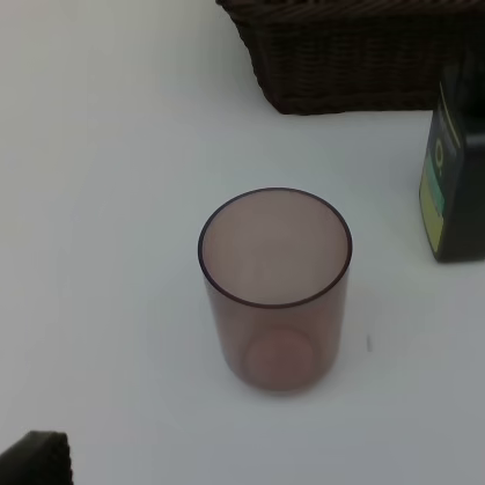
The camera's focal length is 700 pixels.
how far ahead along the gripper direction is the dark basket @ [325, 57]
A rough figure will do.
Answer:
Approx. 0.39 meters
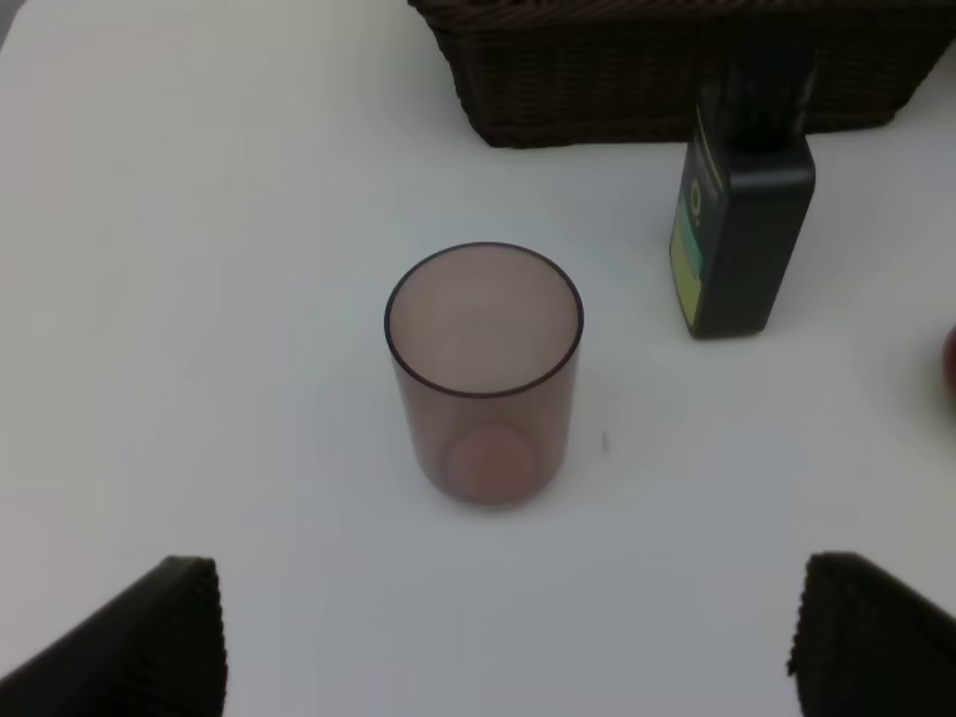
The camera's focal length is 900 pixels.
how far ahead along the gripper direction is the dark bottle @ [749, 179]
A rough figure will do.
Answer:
Approx. 0.25 meters
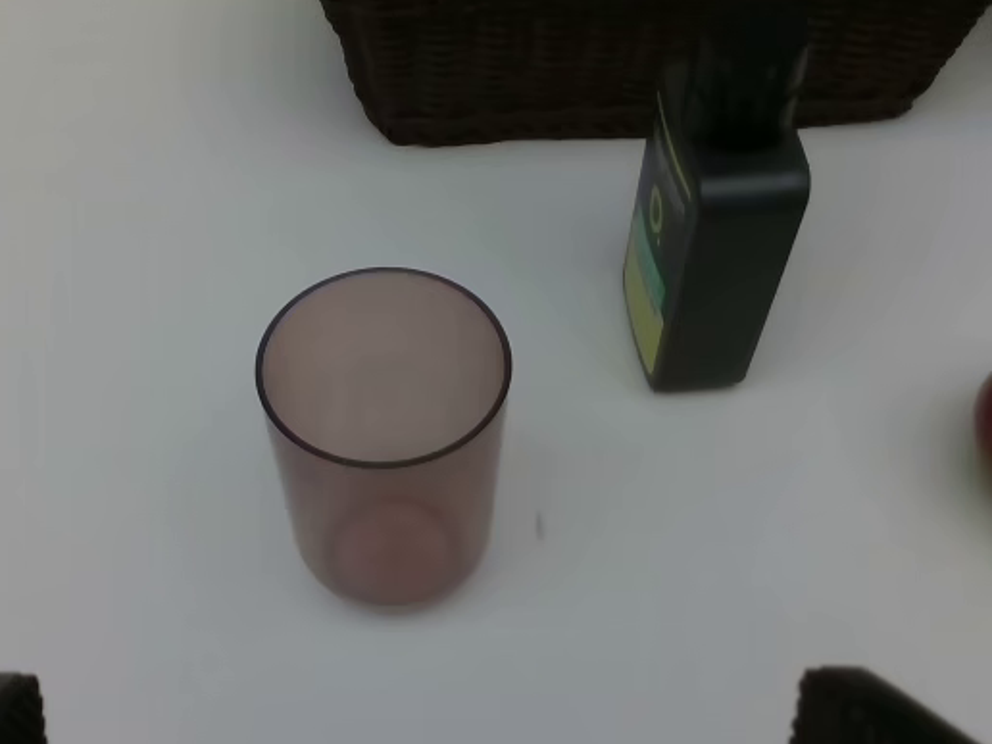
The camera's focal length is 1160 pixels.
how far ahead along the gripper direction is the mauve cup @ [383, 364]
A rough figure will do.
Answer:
Approx. 0.24 meters
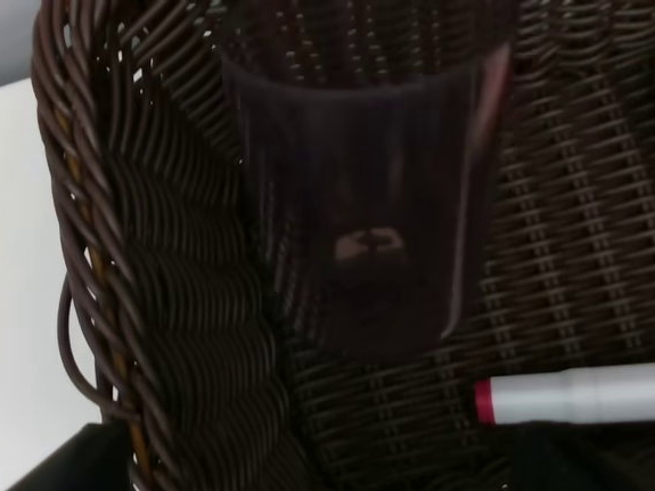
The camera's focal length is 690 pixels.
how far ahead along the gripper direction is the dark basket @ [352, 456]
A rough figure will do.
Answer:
Approx. 0.09 meters
